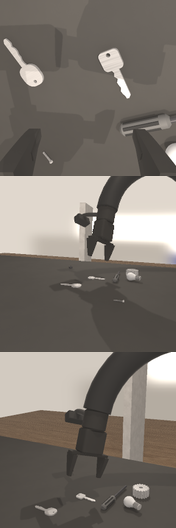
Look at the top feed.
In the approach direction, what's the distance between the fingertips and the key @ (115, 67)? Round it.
about 6 cm
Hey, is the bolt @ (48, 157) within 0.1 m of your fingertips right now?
no
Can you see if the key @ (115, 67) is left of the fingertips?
no
